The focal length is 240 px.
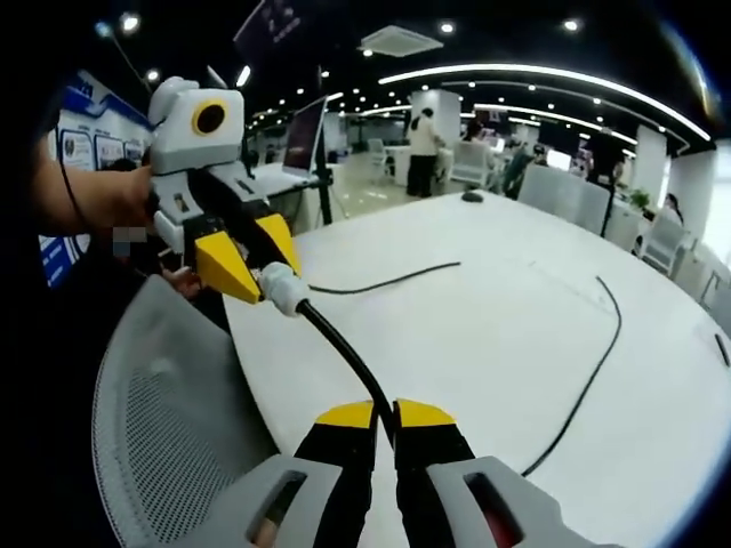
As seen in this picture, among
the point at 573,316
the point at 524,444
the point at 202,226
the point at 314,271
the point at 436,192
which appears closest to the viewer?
the point at 202,226

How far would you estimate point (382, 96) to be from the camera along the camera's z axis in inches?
193.26

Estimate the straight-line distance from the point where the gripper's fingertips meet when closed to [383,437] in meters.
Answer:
0.135

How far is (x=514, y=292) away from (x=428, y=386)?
26.7cm

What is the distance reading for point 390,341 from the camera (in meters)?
0.331

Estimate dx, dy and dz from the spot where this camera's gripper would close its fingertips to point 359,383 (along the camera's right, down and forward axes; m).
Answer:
(-0.025, 0.059, 0.150)

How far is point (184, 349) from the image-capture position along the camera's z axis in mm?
219

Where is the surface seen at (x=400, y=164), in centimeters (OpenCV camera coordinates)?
(43.6, -214.3, 397.9)

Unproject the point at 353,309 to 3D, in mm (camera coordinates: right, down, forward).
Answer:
(-37, 43, 390)

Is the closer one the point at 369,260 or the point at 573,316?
the point at 573,316

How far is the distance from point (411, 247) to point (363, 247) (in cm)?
11.5

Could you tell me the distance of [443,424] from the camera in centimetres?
7.8

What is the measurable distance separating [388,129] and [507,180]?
404.3 cm

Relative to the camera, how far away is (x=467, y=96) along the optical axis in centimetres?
461.6

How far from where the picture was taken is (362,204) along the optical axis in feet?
11.336

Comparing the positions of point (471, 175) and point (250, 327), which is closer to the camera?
point (250, 327)

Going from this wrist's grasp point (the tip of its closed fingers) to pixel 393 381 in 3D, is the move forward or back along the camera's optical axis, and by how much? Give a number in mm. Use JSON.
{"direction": "forward", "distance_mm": 150}

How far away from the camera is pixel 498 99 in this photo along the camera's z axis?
13.881 ft

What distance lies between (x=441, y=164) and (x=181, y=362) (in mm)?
3953

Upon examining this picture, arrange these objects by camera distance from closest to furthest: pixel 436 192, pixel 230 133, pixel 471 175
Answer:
pixel 230 133 < pixel 471 175 < pixel 436 192

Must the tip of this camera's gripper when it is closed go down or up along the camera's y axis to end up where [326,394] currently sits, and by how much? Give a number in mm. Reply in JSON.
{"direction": "down", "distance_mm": 70}

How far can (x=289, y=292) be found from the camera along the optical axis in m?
0.114

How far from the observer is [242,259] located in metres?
0.119

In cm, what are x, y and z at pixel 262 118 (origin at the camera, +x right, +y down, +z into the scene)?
(-268.9, -390.5, 423.6)

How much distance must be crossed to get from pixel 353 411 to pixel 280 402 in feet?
0.697

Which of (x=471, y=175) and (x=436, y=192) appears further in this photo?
(x=436, y=192)

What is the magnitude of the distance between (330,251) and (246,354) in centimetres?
32.1
